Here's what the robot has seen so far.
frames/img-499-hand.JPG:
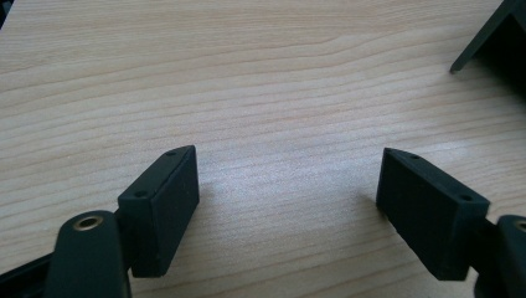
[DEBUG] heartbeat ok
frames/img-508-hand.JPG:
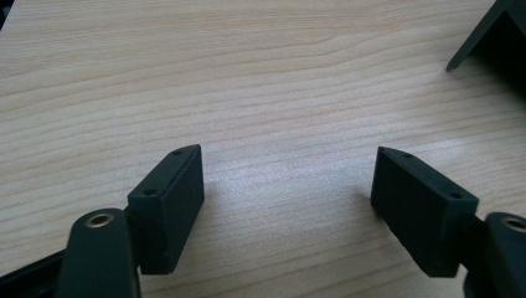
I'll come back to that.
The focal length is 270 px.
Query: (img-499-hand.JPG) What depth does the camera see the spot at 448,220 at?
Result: roughly 6.1 cm
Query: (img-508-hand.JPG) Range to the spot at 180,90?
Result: roughly 13.7 cm
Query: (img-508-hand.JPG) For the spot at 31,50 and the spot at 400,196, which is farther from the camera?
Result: the spot at 31,50
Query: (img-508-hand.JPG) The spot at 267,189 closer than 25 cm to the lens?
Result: yes
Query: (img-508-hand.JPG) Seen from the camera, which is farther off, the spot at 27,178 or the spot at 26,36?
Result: the spot at 26,36
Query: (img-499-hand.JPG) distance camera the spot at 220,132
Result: roughly 12.5 cm
